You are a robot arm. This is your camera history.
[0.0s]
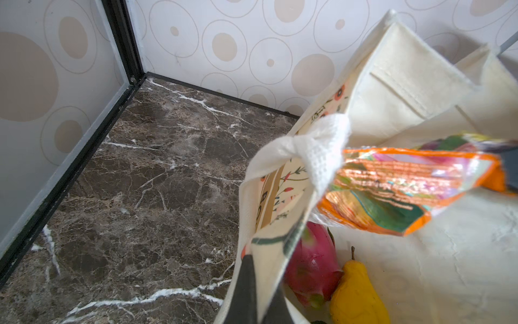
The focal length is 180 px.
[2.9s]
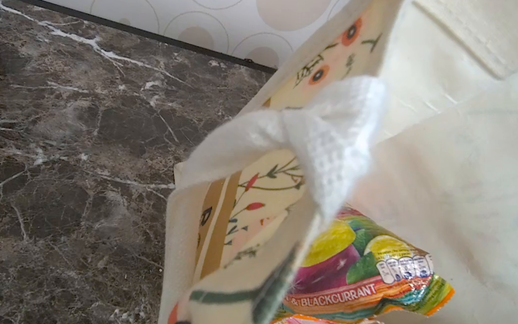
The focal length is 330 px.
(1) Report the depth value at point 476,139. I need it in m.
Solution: 0.234 metres
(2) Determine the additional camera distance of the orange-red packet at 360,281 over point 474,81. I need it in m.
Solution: 0.057 metres
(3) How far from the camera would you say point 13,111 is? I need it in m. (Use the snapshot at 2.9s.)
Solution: 0.316 metres
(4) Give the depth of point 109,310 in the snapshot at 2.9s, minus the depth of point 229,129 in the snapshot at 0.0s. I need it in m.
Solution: -0.152 metres
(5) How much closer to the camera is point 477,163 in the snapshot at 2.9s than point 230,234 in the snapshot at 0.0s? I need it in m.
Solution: 0.069 metres
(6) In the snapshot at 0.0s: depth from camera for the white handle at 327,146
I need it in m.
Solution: 0.074 metres
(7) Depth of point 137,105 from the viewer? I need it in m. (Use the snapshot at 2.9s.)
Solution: 0.388 metres
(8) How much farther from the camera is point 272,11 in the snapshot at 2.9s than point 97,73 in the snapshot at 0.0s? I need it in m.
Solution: 0.111 metres
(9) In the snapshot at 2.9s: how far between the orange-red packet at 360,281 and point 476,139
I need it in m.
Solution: 0.110 metres
